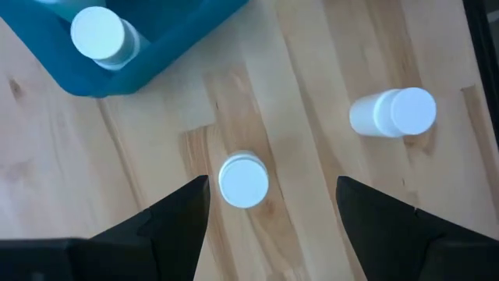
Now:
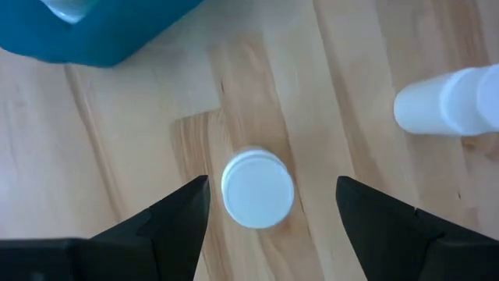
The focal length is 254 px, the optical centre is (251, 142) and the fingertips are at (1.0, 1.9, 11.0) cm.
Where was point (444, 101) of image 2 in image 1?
[375, 114]
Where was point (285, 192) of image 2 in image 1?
[262, 182]
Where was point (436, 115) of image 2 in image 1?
[373, 124]
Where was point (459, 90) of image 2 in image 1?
[384, 106]
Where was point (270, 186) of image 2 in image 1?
[252, 178]
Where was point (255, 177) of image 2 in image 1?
[241, 173]
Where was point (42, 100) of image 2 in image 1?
[79, 122]
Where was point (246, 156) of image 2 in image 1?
[235, 159]
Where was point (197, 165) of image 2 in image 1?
[200, 167]
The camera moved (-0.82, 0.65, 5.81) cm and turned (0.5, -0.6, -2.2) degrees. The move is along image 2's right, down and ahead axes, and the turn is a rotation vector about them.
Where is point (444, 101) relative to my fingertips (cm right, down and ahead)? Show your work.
In image 1: (375, 114)
Lens distortion: small
Corrected for the turn = (375, 114) rotated by (-0.5, 0.6, 2.2) degrees = (379, 121)
Disparity in x = 379 - 444 = -65 px
Pixels from centre = 379 - 251 = 128 px
Depth = (focal length * move right - pixels from centre * move ahead) / disparity = (254 * (-0.82) - 128 * 5.81) / (-65) = (-208.28 - 743.68) / (-65) = -951.96 / (-65) = 14.6 cm
Right of the camera = (x - centre x) * depth / focal length = (444 - 251) * 14.6 / 254 = 11.1 cm
Down from the camera = (y - centre y) * depth / focal length = (101 - 142) * 14.6 / 254 = -2.4 cm
Offset = (right, down, depth) - fingertips = (11.1, -2.4, 14.6) - (1.0, 1.9, 11.0) = (10.1, -4.3, 3.6) cm
Between the fingers? no
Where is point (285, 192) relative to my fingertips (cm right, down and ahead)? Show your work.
In image 1: (262, 182)
Lens distortion: small
Corrected for the turn = (262, 182) rotated by (-0.5, 0.6, 2.2) degrees = (263, 185)
Disparity in x = 263 - 285 = -22 px
Pixels from centre = 263 - 251 = 12 px
Depth = (focal length * move right - pixels from centre * move ahead) / disparity = (254 * (-0.82) - 12 * 5.81) / (-22) = (-208.28 - 69.72) / (-22) = -278 / (-22) = 12.6 cm
Right of the camera = (x - centre x) * depth / focal length = (285 - 251) * 12.6 / 254 = 1.7 cm
Down from the camera = (y - centre y) * depth / focal length = (192 - 142) * 12.6 / 254 = 2.5 cm
Offset = (right, down, depth) - fingertips = (1.7, 2.5, 12.6) - (1.0, 1.9, 11.0) = (0.7, 0.6, 1.6) cm
Between the fingers? maybe
